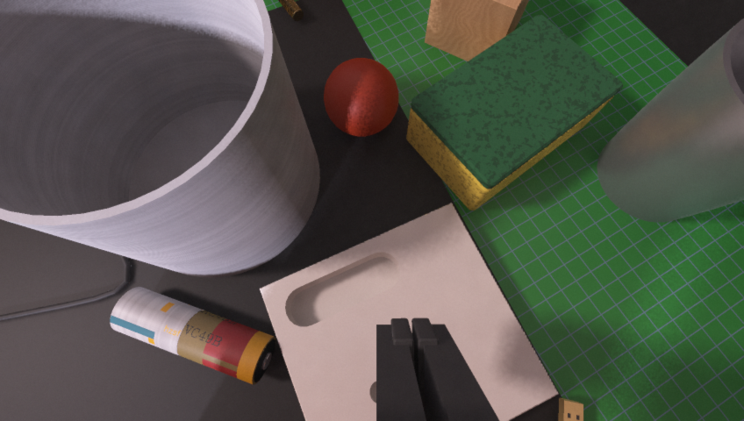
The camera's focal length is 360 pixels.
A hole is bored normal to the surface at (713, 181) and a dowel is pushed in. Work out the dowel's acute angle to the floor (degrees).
2 degrees
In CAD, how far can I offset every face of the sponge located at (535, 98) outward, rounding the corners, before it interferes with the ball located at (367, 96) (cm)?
0.8 cm
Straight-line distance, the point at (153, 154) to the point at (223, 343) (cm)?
11.7 cm
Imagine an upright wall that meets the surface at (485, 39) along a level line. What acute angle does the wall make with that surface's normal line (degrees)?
90 degrees
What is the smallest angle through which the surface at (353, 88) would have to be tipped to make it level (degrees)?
23 degrees
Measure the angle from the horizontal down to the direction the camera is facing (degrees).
71 degrees
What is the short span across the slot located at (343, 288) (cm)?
1.8 cm
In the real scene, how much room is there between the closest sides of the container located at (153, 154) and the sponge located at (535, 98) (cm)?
5.1 cm
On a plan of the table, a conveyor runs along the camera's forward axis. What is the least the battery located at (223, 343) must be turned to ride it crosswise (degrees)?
19 degrees
